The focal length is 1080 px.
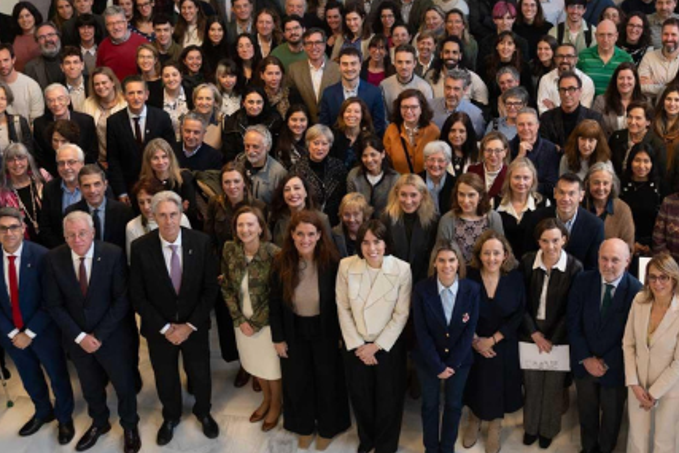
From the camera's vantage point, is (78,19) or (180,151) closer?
(180,151)

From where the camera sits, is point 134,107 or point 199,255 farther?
point 134,107

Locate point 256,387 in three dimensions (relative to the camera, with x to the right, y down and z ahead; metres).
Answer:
(-0.59, 1.14, 7.73)

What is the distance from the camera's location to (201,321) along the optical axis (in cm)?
689

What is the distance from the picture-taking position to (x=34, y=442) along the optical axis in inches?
288

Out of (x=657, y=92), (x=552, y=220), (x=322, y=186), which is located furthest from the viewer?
(x=657, y=92)

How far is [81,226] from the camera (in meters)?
6.50

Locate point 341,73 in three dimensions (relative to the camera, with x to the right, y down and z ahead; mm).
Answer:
(13, -1264, 8947)

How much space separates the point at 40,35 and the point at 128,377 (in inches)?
142

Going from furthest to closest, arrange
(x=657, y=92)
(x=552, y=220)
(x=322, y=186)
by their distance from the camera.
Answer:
(x=657, y=92) → (x=322, y=186) → (x=552, y=220)

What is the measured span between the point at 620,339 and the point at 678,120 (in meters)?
2.23

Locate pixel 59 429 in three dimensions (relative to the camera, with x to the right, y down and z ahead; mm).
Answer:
(-1885, 1371, 7286)

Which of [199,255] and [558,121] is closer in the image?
[199,255]

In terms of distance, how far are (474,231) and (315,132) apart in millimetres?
1371

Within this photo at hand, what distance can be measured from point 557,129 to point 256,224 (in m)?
2.74

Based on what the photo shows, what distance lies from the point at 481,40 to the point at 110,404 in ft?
16.9

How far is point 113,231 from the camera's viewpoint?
7.18 meters

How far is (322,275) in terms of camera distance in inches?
255

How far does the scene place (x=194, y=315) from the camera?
6.86 metres

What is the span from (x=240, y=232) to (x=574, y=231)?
2046 millimetres

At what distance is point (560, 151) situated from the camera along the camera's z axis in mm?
7700

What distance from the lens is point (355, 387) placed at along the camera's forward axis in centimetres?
678

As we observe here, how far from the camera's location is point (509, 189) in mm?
6941
